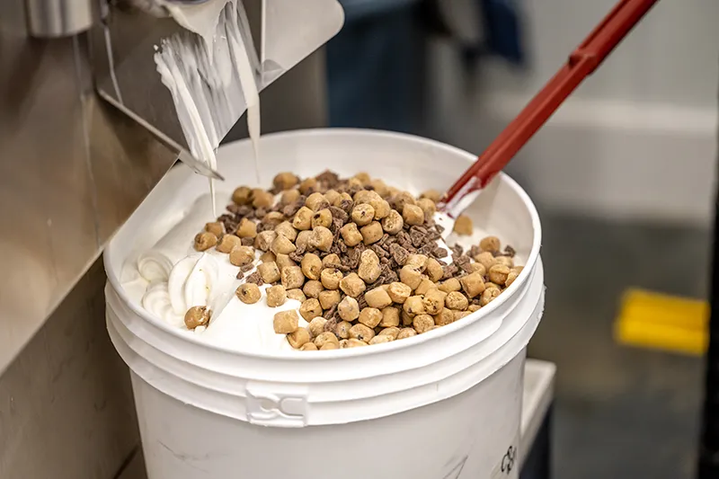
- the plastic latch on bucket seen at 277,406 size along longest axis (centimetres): 3.9
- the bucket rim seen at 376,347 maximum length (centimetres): 28.7
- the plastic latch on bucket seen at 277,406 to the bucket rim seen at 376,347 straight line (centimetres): 7.6
